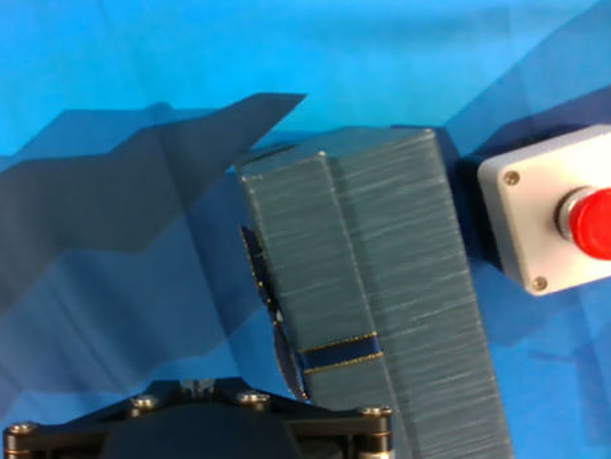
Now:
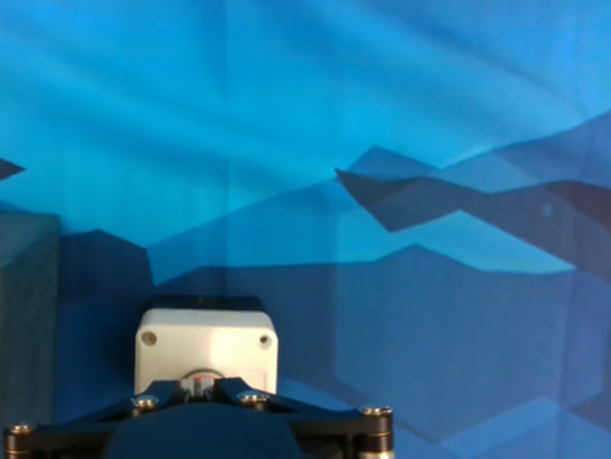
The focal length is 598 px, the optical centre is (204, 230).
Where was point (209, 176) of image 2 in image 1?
[489, 31]
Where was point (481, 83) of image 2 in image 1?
out of view
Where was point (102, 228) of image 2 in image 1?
[399, 122]
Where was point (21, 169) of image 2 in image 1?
[303, 96]
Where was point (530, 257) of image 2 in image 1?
out of view
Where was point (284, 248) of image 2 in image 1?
[589, 73]
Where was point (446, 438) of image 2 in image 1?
out of view
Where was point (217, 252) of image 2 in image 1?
[519, 103]
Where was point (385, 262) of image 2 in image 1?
out of view
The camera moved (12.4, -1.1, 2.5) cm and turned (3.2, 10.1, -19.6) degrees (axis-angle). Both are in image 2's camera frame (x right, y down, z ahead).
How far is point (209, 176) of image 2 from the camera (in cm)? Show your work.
Same point in image 1: (489, 31)
Lens distortion: small
Corrected for the turn = (489, 31) rotated by (-3.2, -10.1, 19.6) degrees = (407, 160)
Parallax in x = 407 - 209 = 198 px
Pixels from centre = 407 - 204 = 203 px
Depth = (focal length · move right - pixels from centre · move ahead) / parallax = (598 · 12.4 - 203 · 2.5) / 198 = (7415.2 - 507.5) / 198 = 6907.7 / 198 = 34.9 cm
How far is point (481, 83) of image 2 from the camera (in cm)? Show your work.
Same point in image 1: out of view, so can't triangulate
Estimated depth ≈ 34.4 cm
